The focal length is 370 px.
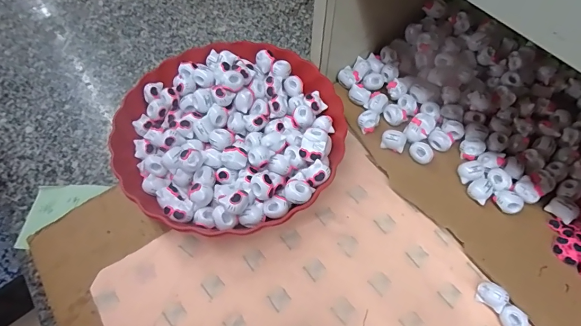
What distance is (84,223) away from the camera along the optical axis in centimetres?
39.0

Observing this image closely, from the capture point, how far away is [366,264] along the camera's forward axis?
0.370 metres

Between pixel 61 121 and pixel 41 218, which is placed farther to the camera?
pixel 61 121

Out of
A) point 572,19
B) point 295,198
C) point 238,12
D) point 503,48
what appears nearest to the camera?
point 572,19

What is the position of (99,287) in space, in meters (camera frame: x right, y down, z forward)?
(-0.181, 0.119, 0.356)

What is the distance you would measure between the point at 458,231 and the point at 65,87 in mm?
504

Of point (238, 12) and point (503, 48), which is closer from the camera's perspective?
point (503, 48)

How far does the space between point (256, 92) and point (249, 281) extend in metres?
0.206

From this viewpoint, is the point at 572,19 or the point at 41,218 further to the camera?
the point at 41,218

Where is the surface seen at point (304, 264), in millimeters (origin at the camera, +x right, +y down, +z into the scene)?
(13, 101, 371)

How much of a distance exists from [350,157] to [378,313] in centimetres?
16.8

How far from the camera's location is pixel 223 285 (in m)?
0.359

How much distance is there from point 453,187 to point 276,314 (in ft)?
0.724

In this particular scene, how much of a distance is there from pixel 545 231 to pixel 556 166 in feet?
0.235

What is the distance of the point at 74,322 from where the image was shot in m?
0.344

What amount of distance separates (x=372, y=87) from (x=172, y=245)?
0.285 m

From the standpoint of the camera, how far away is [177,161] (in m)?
0.368

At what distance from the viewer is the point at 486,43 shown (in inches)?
17.22

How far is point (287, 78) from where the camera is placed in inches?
17.37

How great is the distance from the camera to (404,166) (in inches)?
15.86

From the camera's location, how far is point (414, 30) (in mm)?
455

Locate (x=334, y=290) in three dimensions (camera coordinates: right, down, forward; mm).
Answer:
(42, 122, 358)

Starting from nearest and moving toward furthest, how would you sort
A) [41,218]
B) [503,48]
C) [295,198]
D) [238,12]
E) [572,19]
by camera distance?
[572,19] → [295,198] → [41,218] → [503,48] → [238,12]
